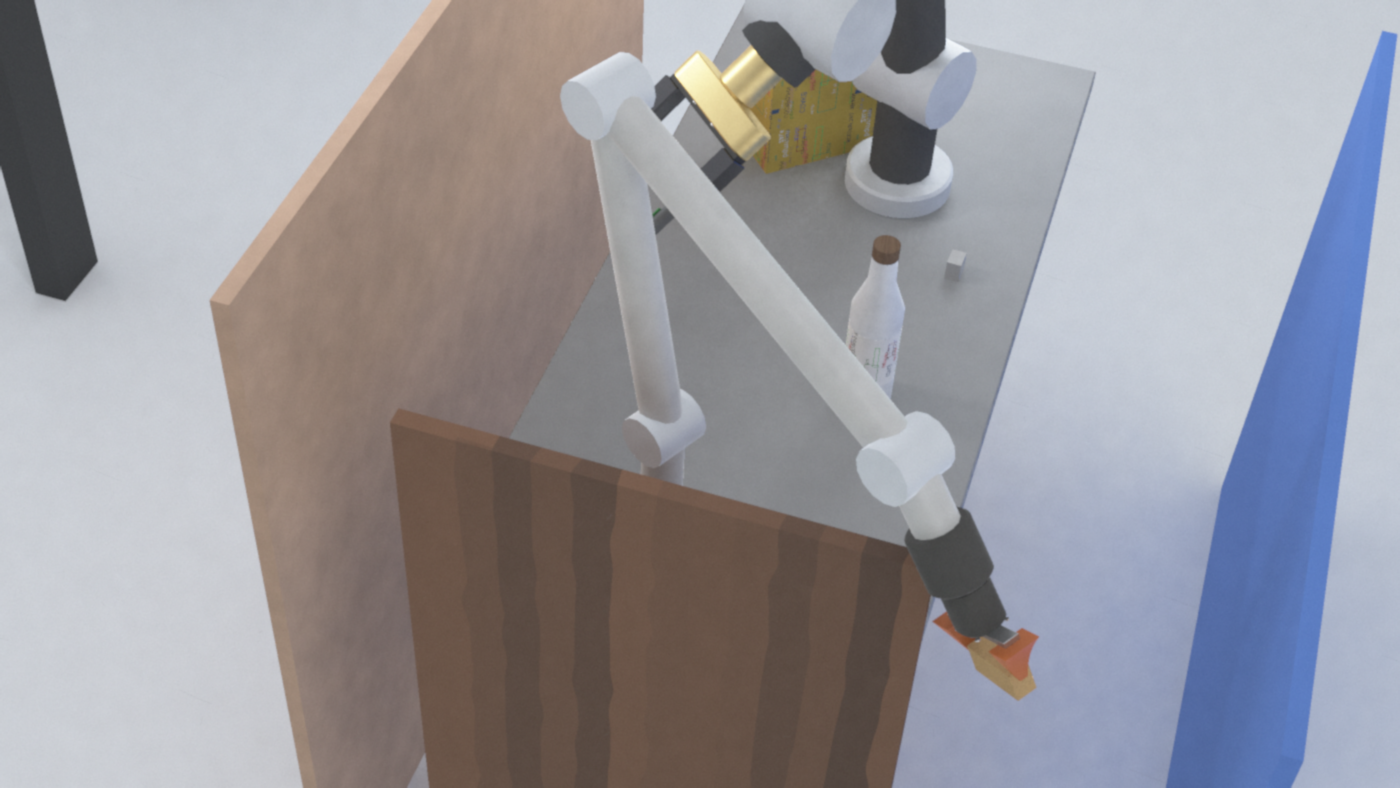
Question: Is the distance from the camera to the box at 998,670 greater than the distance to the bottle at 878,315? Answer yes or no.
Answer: No

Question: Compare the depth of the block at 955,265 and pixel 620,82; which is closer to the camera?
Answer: Pixel 620,82

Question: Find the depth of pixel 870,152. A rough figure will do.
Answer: 2.5 m

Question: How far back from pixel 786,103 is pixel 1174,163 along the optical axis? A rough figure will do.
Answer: 1.3 m

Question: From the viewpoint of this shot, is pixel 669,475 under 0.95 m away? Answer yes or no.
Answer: No

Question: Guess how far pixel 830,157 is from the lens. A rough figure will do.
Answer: 2.6 m

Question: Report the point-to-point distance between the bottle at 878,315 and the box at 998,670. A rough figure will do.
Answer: 0.5 m

